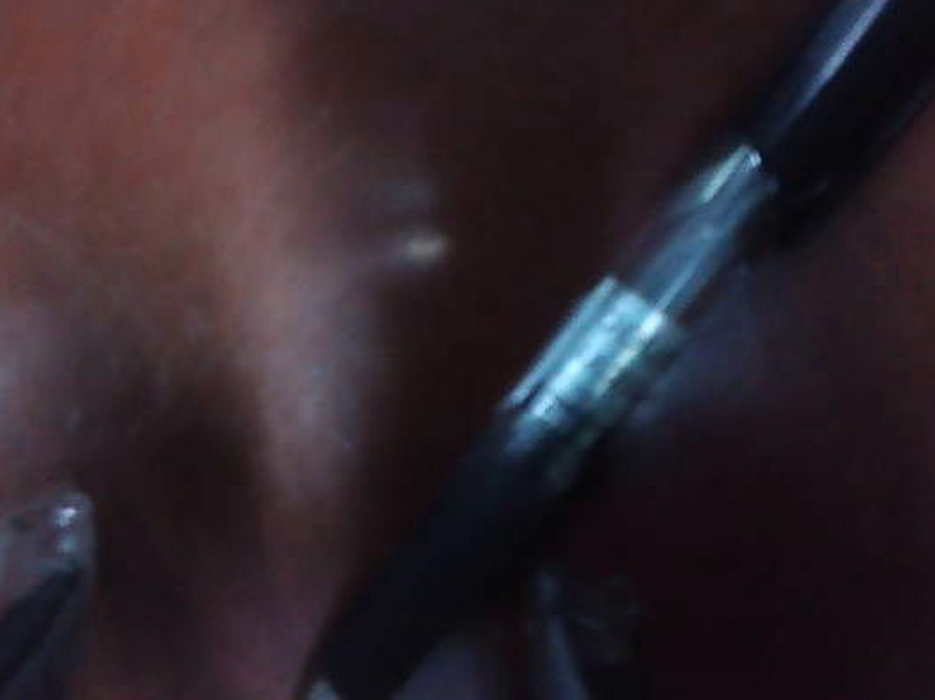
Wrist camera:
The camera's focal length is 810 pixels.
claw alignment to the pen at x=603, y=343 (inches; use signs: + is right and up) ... [1.3, 1.1]
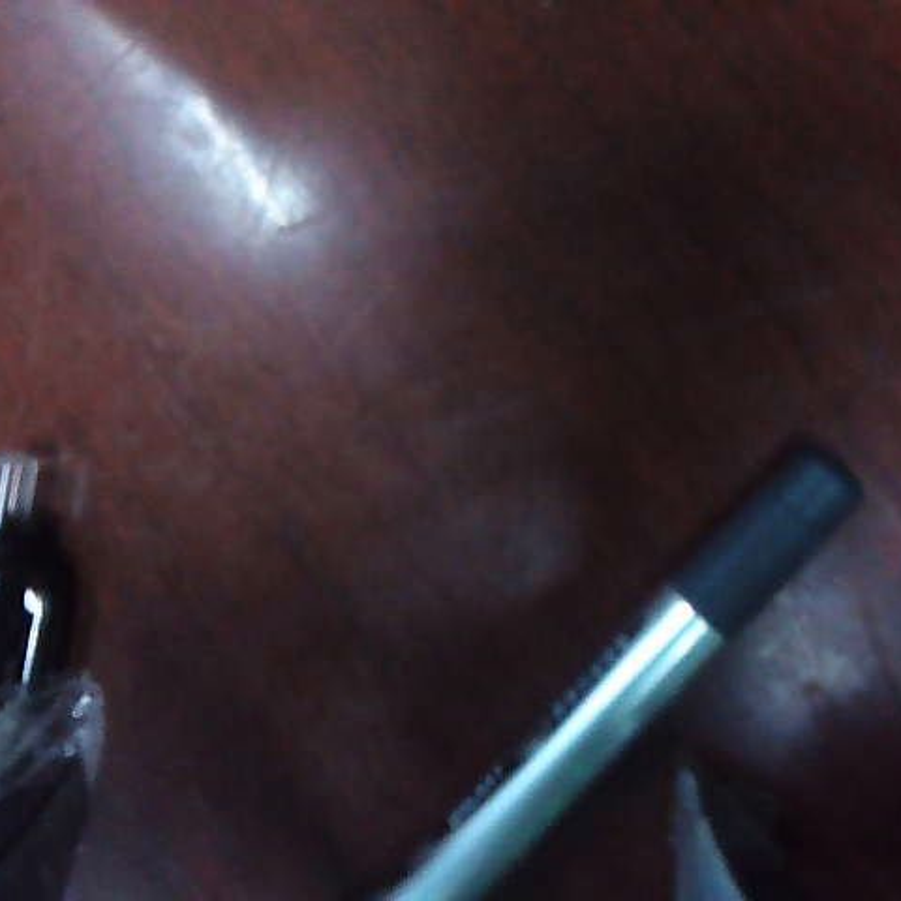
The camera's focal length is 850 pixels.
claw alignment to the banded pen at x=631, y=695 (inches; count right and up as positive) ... [1.1, 0.4]
